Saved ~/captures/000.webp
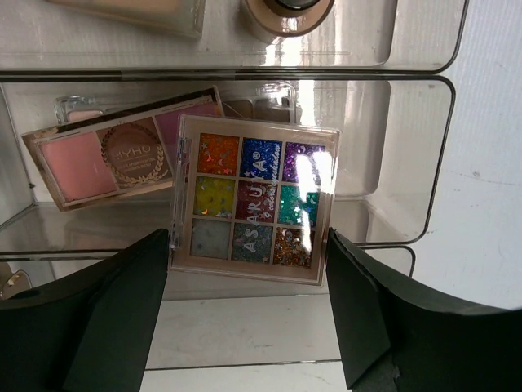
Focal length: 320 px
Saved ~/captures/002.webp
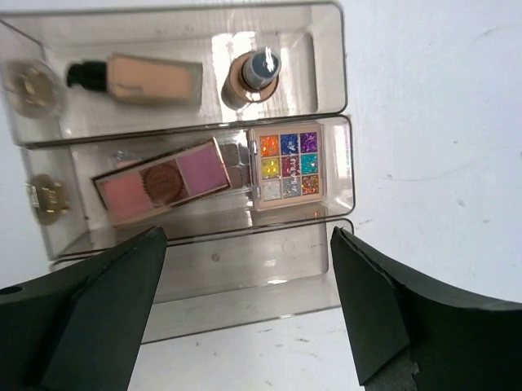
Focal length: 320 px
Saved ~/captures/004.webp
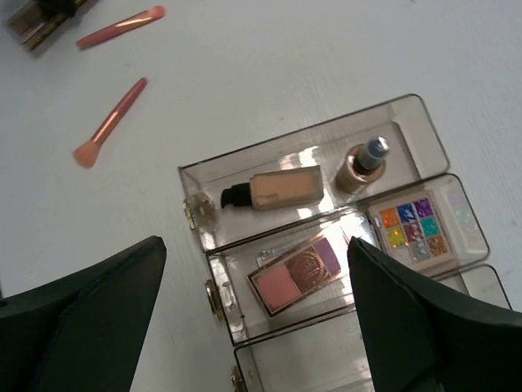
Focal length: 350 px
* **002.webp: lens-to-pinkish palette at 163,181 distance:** 26.3cm.
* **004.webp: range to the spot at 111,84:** 39.8cm.
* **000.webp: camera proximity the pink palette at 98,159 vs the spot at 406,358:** The spot at 406,358.
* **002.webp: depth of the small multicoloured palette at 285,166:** 28.2cm.
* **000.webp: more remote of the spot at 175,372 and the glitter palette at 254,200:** The spot at 175,372.
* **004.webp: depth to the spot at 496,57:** 37.1cm.
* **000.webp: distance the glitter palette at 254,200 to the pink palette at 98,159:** 9.5cm.
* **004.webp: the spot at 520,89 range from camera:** 36.3cm.
